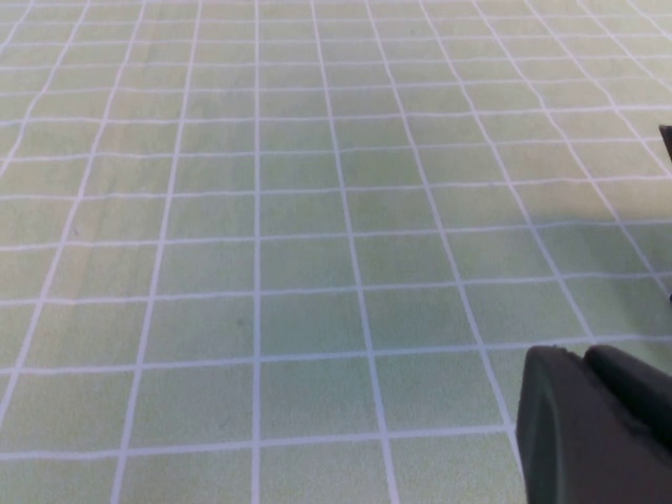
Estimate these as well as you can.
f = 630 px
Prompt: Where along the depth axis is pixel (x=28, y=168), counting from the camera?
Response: About 15.1 in.

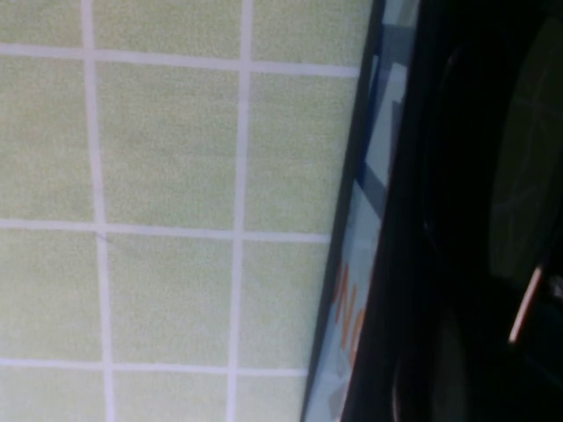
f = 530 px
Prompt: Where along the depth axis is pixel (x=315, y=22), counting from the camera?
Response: About 5.4 in.

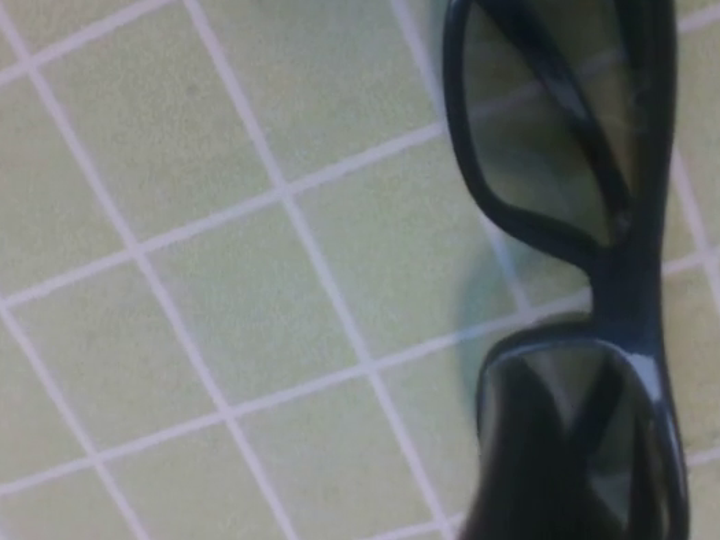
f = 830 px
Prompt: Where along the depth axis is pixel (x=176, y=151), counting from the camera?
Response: About 8.0 in.

